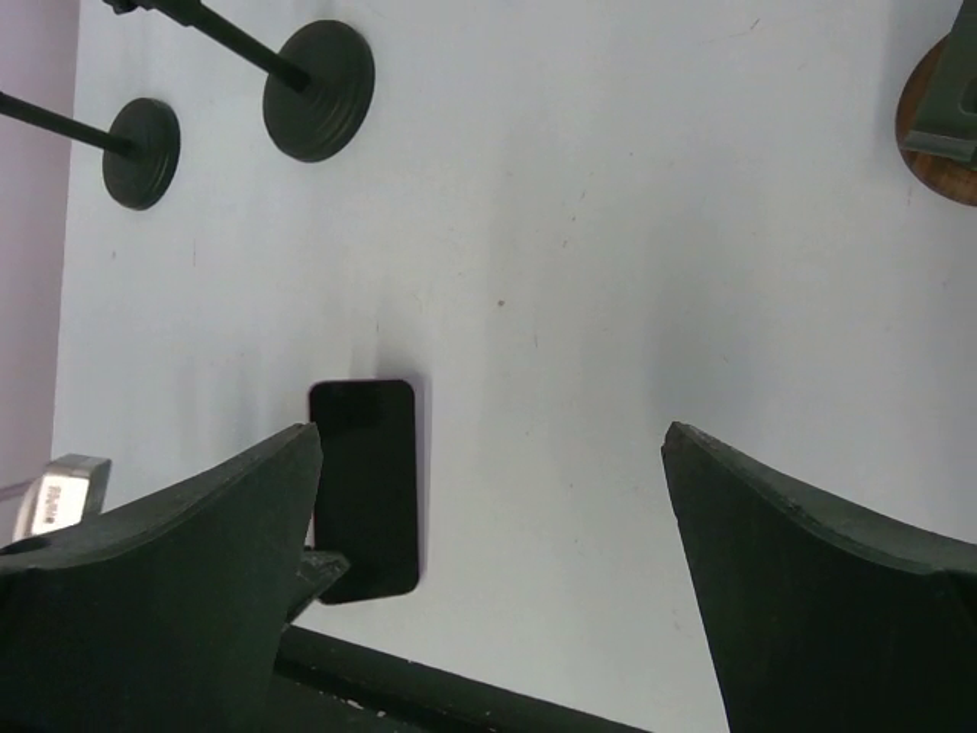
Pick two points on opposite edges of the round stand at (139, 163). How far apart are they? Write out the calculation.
Real size ≈ 10.7 cm
Edges: (129, 206), (155, 101)
Apparent size = sqrt((155 - 129)^2 + (206 - 101)^2) = 108 px
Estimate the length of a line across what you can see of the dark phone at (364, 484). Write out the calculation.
Real size ≈ 14.9 cm
Edges: (362, 382), (368, 597)
Apparent size = sqrt((368 - 362)^2 + (597 - 382)^2) = 215 px
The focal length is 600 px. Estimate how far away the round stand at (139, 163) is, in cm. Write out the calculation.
Distance from the camera = focal length * real size / apparent size = 600 * 10.7 / 108 = 59.4 cm
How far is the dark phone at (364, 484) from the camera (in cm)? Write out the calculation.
Distance from the camera = focal length * real size / apparent size = 600 * 14.9 / 215 = 41.6 cm
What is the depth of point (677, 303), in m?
0.337
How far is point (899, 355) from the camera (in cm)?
28.3
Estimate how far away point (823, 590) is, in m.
0.078
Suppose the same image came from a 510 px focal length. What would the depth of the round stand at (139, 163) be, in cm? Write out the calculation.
Distance from the camera = focal length * real size / apparent size = 510 * 10.7 / 108 = 50.5 cm
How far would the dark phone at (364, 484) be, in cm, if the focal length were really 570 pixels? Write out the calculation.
Distance from the camera = focal length * real size / apparent size = 570 * 14.9 / 215 = 39.5 cm
